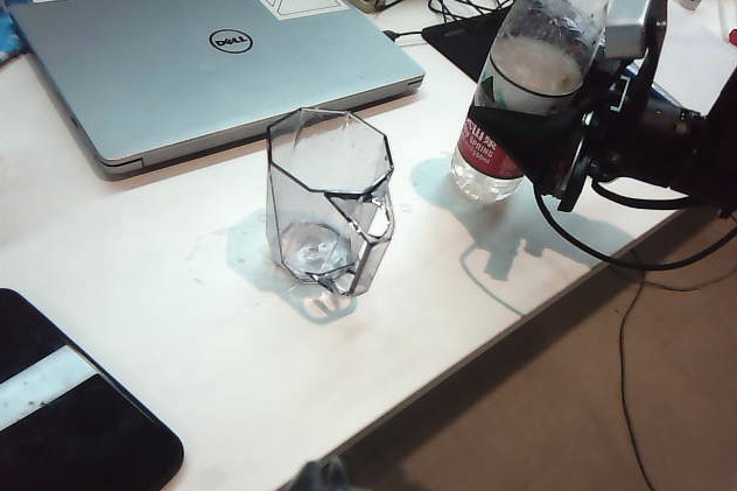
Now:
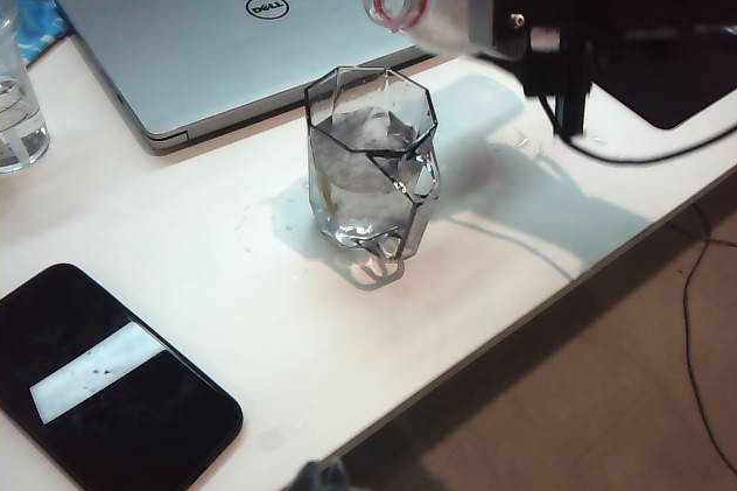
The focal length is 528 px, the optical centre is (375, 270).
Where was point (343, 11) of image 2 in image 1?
[306, 50]
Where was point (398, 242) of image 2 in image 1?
[351, 278]
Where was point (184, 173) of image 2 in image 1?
[137, 199]
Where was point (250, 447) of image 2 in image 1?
[191, 484]
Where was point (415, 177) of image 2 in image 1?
[370, 218]
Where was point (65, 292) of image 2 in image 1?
[2, 319]
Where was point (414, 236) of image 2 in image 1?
[367, 273]
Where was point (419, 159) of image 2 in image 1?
[374, 201]
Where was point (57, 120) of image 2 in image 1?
[7, 139]
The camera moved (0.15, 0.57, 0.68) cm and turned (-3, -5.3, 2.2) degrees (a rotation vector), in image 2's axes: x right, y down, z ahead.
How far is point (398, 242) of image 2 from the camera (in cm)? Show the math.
In image 1: (351, 278)
Lens distortion: small
With the camera's turn undone = (351, 278) rotated by (3, 5.3, -2.2) degrees = (400, 250)
Parallax in y = 250 − 242 = 8 px, too small to triangulate
Depth ≈ 34.4 cm
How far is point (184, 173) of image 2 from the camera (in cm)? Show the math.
In image 1: (137, 199)
Lens distortion: small
With the camera's turn undone = (137, 199) rotated by (3, 5.3, -2.2) degrees = (189, 182)
Parallax in y = 182 − 173 = 9 px, too small to triangulate
Depth ≈ 40.6 cm
